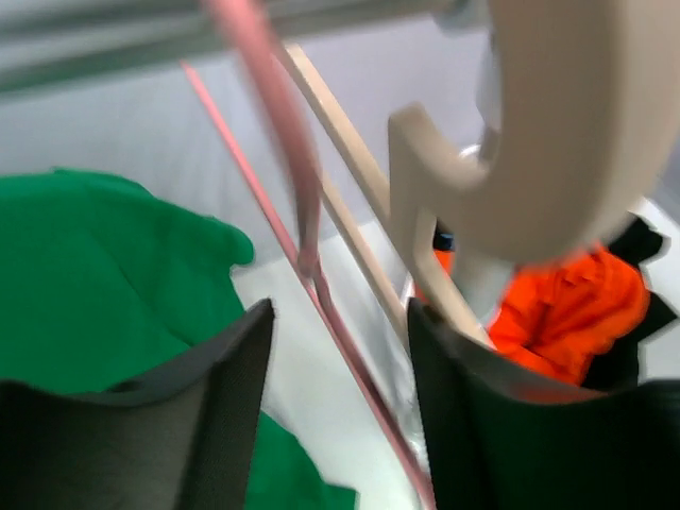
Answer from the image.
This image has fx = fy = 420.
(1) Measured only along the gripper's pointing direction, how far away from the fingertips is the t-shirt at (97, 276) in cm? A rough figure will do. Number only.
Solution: 7
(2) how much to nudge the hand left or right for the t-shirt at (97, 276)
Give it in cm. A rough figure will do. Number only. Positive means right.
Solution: -15
